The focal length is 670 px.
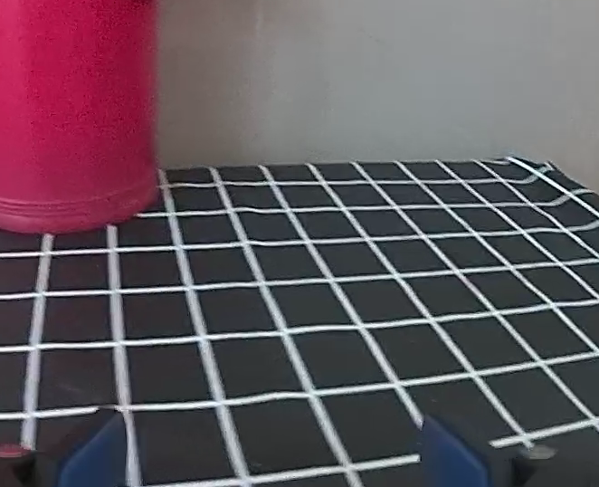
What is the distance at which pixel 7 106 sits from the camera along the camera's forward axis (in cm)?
36.6

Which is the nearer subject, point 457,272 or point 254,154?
point 457,272

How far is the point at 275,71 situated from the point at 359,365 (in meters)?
0.291

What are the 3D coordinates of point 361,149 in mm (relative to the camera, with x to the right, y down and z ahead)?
(53, -79, 568)

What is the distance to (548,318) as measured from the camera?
1.150ft

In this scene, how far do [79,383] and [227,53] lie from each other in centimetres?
31.2

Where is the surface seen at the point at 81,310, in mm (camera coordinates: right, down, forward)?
(-107, 33, 318)

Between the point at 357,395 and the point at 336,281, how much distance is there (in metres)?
0.098

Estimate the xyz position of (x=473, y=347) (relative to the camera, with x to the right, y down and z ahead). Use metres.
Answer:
(0.085, 0.050, 0.320)

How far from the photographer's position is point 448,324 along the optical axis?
1.114 feet

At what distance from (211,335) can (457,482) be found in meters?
0.218

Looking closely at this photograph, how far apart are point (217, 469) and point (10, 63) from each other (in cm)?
26.3

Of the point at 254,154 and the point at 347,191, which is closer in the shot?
the point at 347,191

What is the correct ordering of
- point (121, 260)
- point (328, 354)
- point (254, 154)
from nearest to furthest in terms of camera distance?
point (328, 354) < point (121, 260) < point (254, 154)

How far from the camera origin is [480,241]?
0.433m

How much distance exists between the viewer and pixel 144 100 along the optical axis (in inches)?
15.93

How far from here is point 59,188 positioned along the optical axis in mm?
386

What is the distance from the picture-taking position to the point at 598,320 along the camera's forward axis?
352mm

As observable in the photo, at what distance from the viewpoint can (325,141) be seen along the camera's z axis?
21.88 inches

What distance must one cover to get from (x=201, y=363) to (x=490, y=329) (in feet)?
0.488

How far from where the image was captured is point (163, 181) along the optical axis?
0.477 metres

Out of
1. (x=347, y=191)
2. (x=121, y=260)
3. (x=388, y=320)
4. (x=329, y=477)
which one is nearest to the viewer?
(x=329, y=477)

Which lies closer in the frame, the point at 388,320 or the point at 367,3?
the point at 388,320
